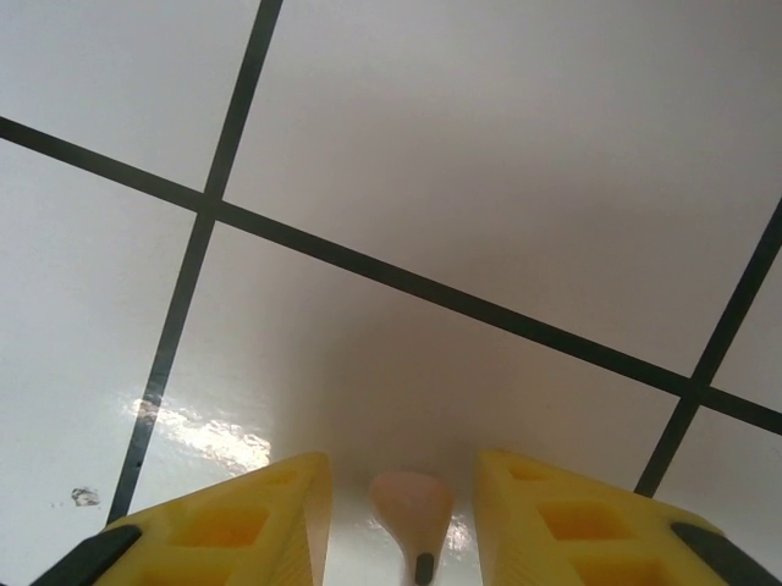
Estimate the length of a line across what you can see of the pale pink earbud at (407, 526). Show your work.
Physical size ≈ 1.3 cm
Edges: (378, 519), (445, 536)
Apparent size = √((445 − 378)² + (536 − 519)²) = 69 px
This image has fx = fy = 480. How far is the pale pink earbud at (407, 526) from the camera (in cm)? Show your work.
Depth = focal length × physical size / apparent size = 480 × 1.3 / 69 = 9.0 cm
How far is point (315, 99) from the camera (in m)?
0.089
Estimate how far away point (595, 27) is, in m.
0.083
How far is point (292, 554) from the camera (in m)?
0.066
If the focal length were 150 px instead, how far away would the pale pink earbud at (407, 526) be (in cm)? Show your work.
Depth = focal length × physical size / apparent size = 150 × 1.3 / 69 = 2.8 cm
